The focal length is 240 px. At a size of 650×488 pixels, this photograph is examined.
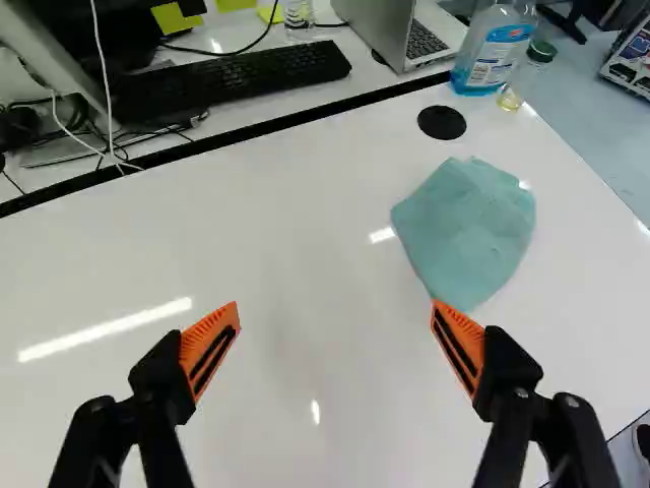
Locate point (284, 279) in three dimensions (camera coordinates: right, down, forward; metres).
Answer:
(-0.068, 0.036, 0.335)

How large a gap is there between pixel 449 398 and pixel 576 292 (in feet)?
0.77

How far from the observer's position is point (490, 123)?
0.45 metres

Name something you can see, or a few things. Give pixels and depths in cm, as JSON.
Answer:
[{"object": "pale blue-green cloth towel", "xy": [467, 229], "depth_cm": 30.6}, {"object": "shiny white table", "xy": [306, 229], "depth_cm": 36.5}]

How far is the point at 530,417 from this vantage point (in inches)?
3.67

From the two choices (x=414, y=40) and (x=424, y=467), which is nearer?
(x=424, y=467)

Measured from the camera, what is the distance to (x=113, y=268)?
0.34m

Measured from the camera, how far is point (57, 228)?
365mm

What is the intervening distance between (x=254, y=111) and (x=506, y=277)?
503 mm

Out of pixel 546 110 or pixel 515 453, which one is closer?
pixel 515 453

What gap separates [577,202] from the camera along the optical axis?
1.256 feet

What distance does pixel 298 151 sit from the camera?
1.394ft

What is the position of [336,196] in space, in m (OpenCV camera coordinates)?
(0.004, -0.091, 0.388)

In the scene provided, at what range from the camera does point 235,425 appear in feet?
0.88

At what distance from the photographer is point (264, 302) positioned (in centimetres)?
32.2

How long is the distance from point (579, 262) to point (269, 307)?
17.43 inches

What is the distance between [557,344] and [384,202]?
292 mm

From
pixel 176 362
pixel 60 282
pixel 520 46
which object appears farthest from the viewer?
pixel 520 46
